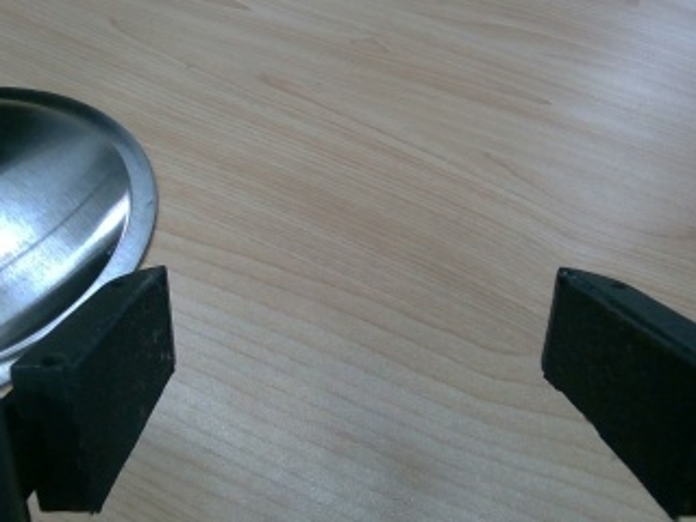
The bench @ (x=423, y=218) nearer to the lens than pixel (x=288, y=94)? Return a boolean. True
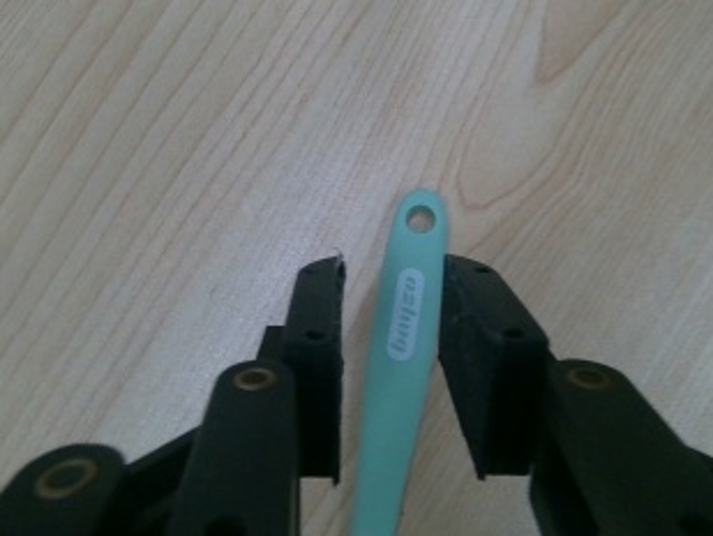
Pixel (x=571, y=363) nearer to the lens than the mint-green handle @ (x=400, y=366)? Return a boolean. True
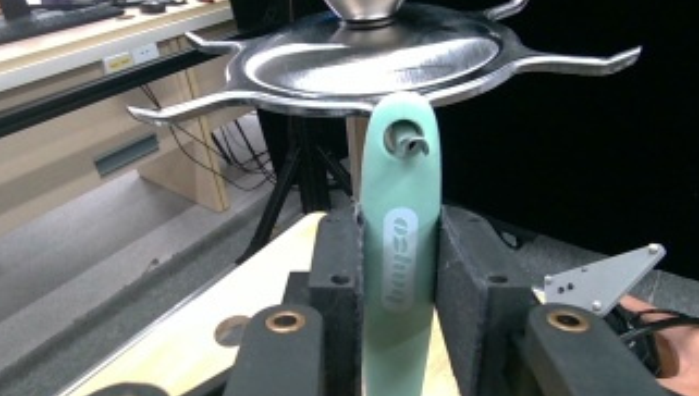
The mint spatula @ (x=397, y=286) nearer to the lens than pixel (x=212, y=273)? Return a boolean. True
